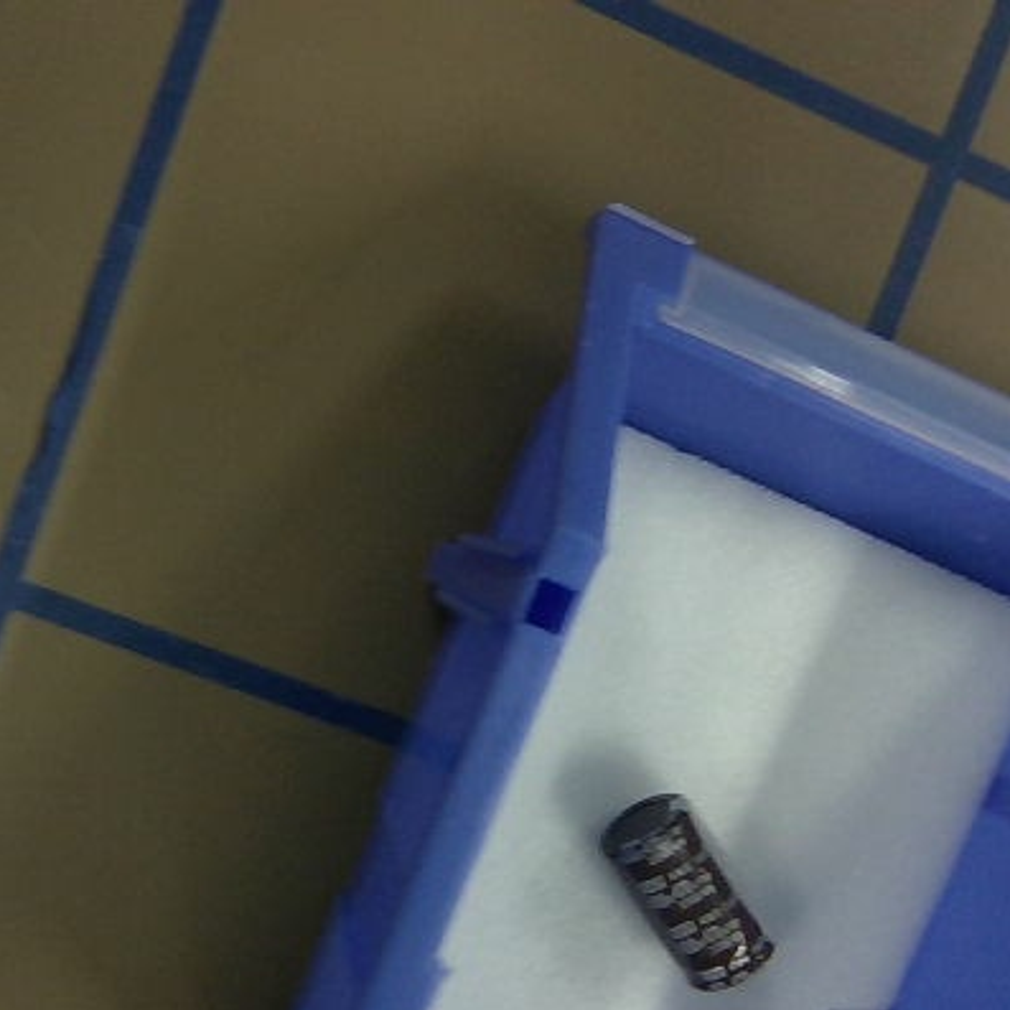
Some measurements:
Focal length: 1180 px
Estimate the physical length of the capacitor at (688, 891) from the picture. [m] Number only.

0.066

need width of the capacitor at (688, 891)
[m] Number only.

0.029

Find the distance between the capacitor at (688, 891) and the camera. [m] Number only.

0.371

I want to know how far the blue bin at (525, 667) is from the camera. [m] Number only.

0.257

